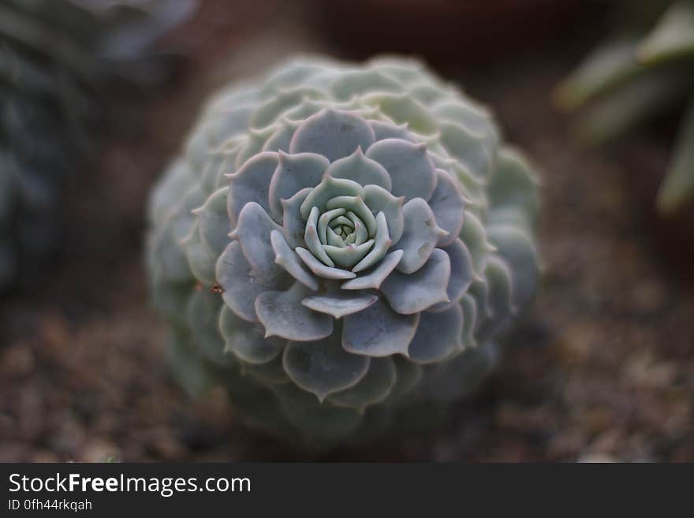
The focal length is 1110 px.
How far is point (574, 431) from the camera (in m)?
0.387
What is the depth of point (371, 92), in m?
0.344
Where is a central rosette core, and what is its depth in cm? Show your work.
Position in the image: (341, 229)
Opposite edges: (322, 180), (360, 271)
Apparent span = √((360 − 322)² + (271 − 180)²) = 99 px
Physical span ≈ 2.7 cm
Depth = focal length × physical span ÷ apparent span = 1110 × 2.7 ÷ 99 = 30.3 cm
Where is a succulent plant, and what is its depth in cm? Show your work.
Position in the image: (341, 247)
Opposite edges: (173, 360), (498, 139)
Apparent span = √((498 − 173)² + (360 − 139)²) = 393 px
Physical span ≈ 11.2 cm
Depth = focal length × physical span ÷ apparent span = 1110 × 11.2 ÷ 393 = 31.6 cm
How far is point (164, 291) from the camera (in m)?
0.348
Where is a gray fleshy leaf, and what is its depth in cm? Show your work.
Position in the image: (323, 366)
Opposite edges: (283, 360), (366, 372)
Apparent span = √((366 − 283)² + (372 − 360)²) = 84 px
Physical span ≈ 2.3 cm
Depth = focal length × physical span ÷ apparent span = 1110 × 2.3 ÷ 84 = 30.4 cm
